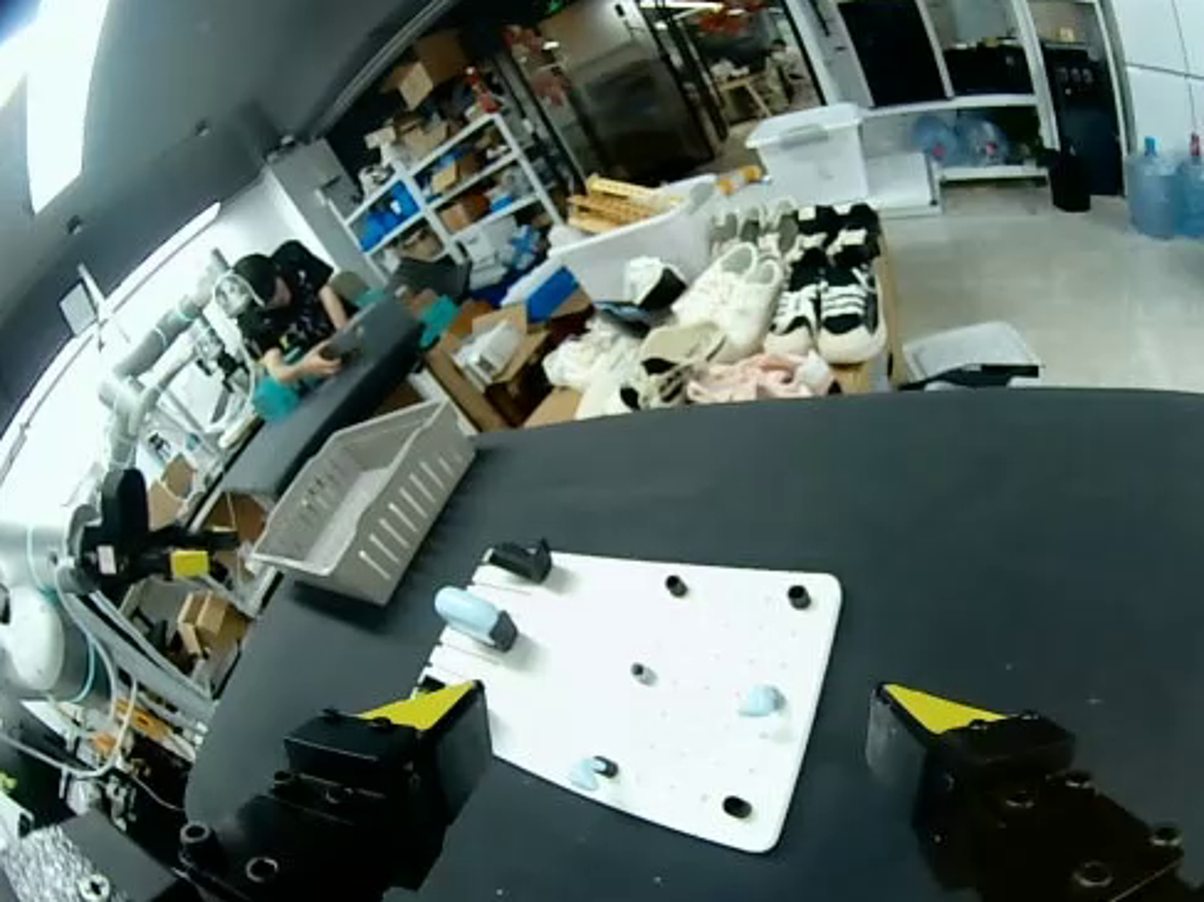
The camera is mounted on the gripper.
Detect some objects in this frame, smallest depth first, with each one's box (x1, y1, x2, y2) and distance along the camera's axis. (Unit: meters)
light blue plastic peg: [739, 685, 784, 717], 0.251 m
white pegboard: [425, 554, 841, 853], 0.276 m
light blue plastic peg: [435, 588, 519, 652], 0.324 m
gray plastic basket: [252, 403, 475, 603], 0.647 m
black and white sneaker: [816, 259, 888, 366], 0.781 m
white sneaker: [606, 321, 724, 413], 0.827 m
black and white sneaker: [764, 247, 828, 356], 0.847 m
white sneaker: [717, 257, 784, 363], 0.922 m
white sneaker: [672, 242, 759, 324], 0.957 m
white plastic bin: [549, 175, 717, 301], 1.078 m
white plastic bin: [747, 104, 868, 205], 1.096 m
metal shelving unit: [331, 111, 564, 259], 3.094 m

